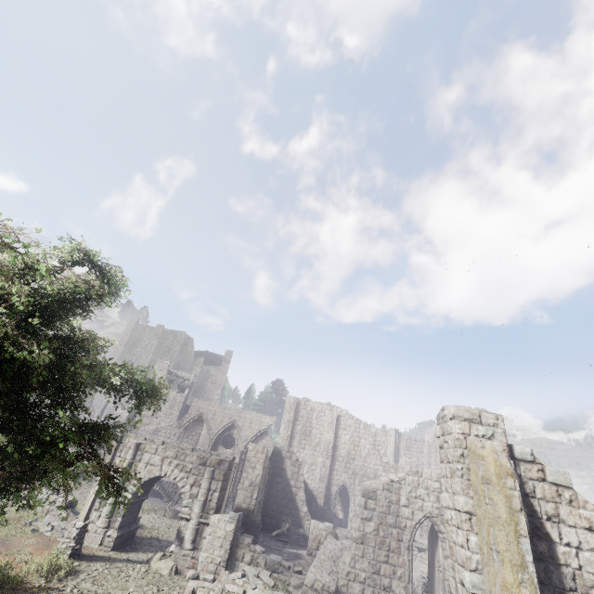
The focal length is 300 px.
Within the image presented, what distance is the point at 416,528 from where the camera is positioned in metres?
14.5

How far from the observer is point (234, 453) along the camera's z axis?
34344 mm

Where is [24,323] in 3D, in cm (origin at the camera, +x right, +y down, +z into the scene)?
(-564, 55, 614)

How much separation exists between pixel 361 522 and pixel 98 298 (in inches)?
613

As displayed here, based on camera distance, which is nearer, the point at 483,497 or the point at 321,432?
the point at 483,497

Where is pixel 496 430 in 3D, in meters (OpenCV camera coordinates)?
(5.43, 3.63, 8.09)

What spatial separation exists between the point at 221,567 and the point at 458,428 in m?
13.4

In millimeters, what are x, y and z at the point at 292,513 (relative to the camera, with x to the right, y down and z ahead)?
(-327, 16942, 23219)

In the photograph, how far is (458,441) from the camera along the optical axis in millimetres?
8055

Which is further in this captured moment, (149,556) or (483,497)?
(149,556)

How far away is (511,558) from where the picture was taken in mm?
5992

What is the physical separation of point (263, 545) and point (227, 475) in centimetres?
620

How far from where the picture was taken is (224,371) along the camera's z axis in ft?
189

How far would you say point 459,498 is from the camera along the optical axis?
741 centimetres

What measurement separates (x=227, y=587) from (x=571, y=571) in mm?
12846

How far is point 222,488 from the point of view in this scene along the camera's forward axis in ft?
53.2

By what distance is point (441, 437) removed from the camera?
356 inches

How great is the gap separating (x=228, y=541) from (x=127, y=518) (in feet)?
18.9

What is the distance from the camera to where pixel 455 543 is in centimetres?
745

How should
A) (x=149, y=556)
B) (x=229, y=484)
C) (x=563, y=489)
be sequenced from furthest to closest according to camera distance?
(x=229, y=484) → (x=149, y=556) → (x=563, y=489)

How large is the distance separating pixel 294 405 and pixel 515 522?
3166cm

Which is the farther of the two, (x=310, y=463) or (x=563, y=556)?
(x=310, y=463)

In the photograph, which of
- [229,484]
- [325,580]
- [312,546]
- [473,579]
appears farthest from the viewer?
[229,484]
